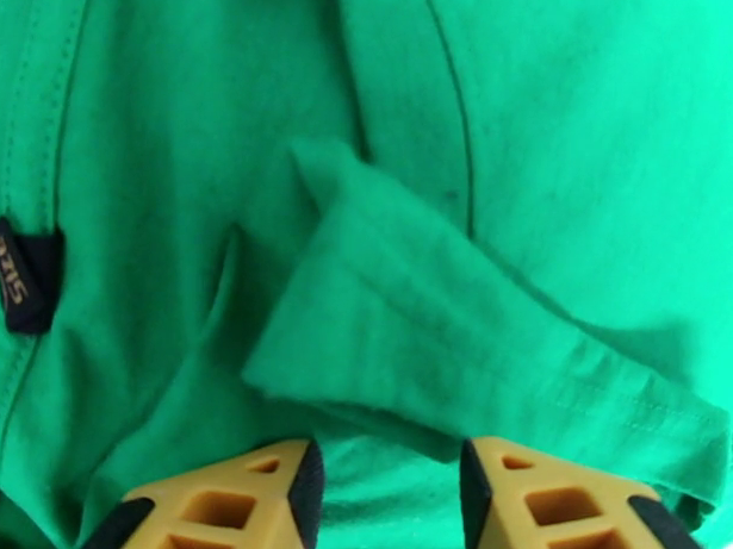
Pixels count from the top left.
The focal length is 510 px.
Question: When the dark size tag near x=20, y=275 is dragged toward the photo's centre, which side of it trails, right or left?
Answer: left

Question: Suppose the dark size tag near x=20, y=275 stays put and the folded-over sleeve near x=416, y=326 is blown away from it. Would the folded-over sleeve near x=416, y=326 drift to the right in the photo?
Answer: yes

